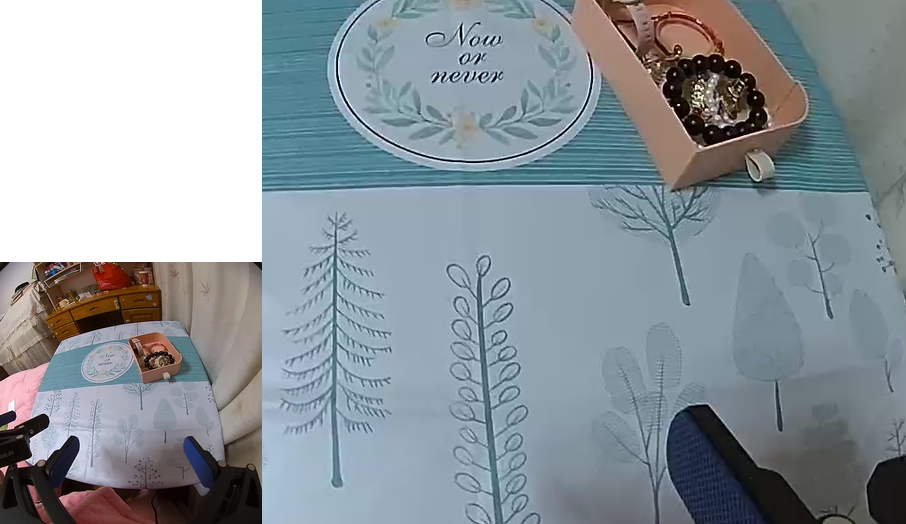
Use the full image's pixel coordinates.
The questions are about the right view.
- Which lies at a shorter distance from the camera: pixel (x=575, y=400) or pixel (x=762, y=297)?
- pixel (x=575, y=400)
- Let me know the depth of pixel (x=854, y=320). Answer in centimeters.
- about 38.0 cm
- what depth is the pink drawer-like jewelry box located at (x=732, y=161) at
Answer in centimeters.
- about 37.8 cm
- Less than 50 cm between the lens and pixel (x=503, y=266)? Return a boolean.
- true
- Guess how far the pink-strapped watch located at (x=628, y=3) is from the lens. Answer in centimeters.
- about 37.1 cm
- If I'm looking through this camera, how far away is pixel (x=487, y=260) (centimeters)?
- about 32.7 cm
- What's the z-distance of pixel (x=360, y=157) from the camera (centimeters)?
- about 33.3 cm
